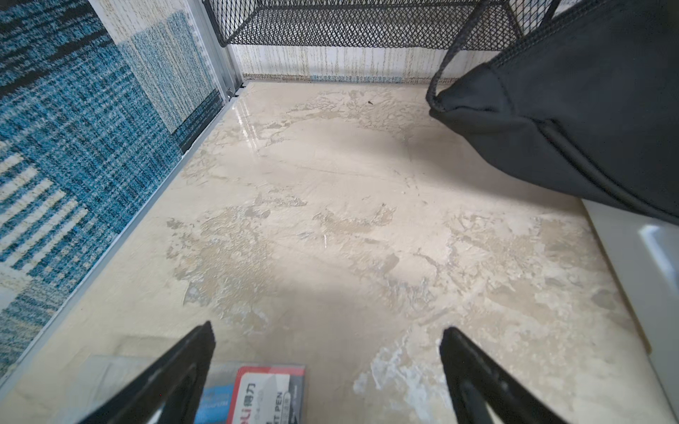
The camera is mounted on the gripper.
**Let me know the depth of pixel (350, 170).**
25.3 cm

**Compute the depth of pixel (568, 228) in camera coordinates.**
19.1 cm

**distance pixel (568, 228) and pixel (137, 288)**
34.8 cm

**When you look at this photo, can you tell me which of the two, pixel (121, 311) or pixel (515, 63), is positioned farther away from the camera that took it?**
pixel (121, 311)

